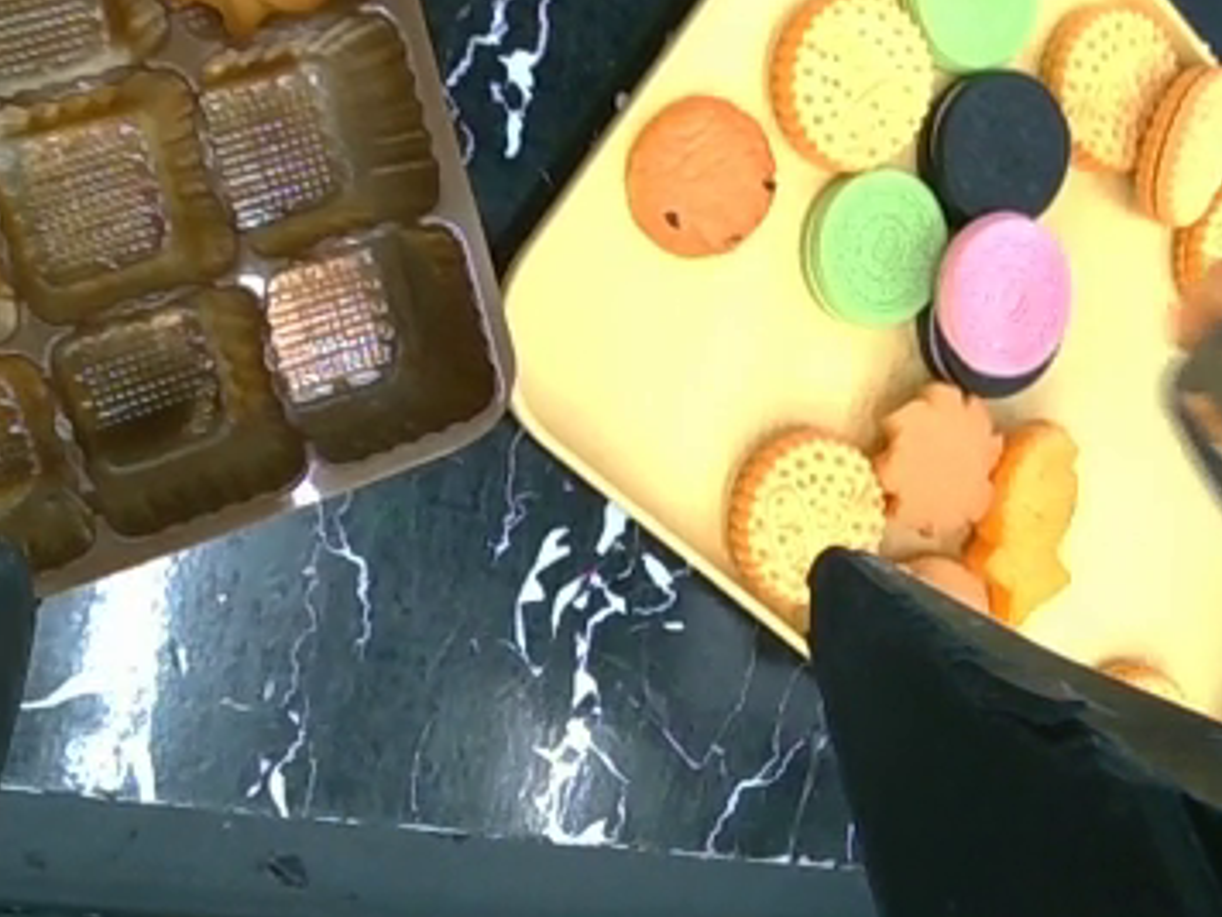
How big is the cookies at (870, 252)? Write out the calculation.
Actual span ≈ 4.2 cm
Endpoints: (853, 320), (891, 170)
Span in pixels = √((891 - 853)² + (320 - 170)²) = 155 px
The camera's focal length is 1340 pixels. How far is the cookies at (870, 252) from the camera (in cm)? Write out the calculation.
Distance = focal length · actual span / span in pixels = 1340 · 4.2 / 155 = 36.3 cm
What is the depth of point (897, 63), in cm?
35.9
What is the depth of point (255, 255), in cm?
29.6
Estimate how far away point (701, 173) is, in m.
0.346
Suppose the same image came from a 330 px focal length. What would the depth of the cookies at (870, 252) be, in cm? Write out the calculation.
Distance = focal length · actual span / span in pixels = 330 · 4.2 / 155 = 8.9 cm
